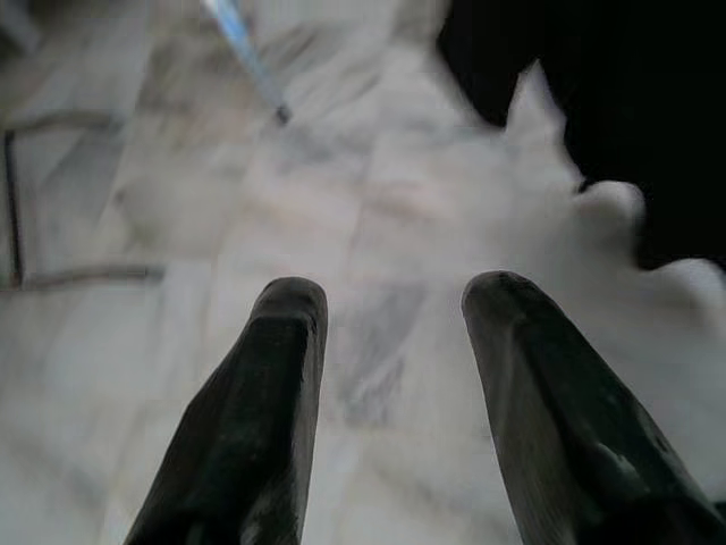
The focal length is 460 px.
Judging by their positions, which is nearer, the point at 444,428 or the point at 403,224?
the point at 444,428

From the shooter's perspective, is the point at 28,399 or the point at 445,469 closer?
the point at 445,469

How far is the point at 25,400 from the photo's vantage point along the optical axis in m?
0.88

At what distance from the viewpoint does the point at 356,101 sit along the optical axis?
1.01 meters

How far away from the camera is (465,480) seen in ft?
2.25

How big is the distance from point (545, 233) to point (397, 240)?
267 mm

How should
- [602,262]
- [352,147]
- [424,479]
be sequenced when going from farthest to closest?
[352,147] → [602,262] → [424,479]

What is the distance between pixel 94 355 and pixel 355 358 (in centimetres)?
51.6

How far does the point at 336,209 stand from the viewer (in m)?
0.91

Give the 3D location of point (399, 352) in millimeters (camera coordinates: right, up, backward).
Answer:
(56, -133, -782)

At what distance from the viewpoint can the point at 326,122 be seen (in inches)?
39.54

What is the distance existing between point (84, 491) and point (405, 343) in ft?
2.04

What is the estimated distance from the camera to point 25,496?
82.2cm

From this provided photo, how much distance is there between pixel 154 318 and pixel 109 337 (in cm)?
9.8

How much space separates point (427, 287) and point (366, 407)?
0.23 meters

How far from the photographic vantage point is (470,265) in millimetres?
823

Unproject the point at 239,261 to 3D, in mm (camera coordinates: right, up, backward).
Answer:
(-249, 25, -902)

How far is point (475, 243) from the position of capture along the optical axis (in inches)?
32.92

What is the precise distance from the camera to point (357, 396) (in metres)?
0.76

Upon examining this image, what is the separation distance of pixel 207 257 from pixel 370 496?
543 millimetres

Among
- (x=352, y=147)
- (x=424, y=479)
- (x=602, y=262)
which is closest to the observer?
(x=424, y=479)

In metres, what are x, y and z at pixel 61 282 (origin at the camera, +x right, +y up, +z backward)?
(-0.556, -0.013, -0.832)

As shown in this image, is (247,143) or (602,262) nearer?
(602,262)
